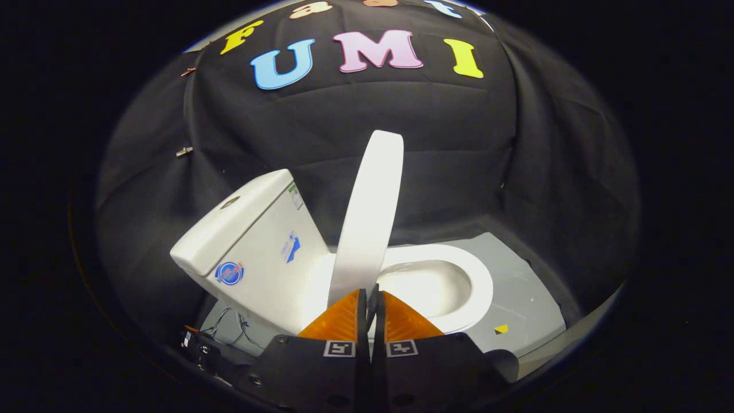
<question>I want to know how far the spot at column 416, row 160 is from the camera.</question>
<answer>~77.0cm</answer>
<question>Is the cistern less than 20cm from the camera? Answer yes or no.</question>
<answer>no</answer>
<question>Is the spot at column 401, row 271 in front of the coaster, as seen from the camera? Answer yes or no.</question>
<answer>coaster not visible</answer>
